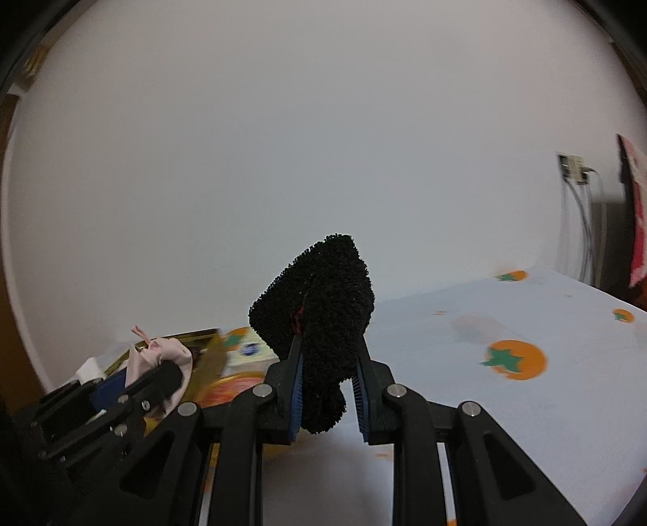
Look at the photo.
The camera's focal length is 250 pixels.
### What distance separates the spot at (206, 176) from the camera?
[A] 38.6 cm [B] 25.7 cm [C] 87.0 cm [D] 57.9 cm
[A] 38.6 cm

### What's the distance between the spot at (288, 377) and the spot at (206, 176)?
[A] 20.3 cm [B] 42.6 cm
[B] 42.6 cm

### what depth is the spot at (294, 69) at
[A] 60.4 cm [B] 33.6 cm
[B] 33.6 cm

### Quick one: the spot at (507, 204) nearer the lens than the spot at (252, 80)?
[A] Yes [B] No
[B] No

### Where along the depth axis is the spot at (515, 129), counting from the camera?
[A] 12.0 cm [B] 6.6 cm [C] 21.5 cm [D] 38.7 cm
[D] 38.7 cm

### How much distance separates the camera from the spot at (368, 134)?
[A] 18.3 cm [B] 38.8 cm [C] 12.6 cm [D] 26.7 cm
[B] 38.8 cm

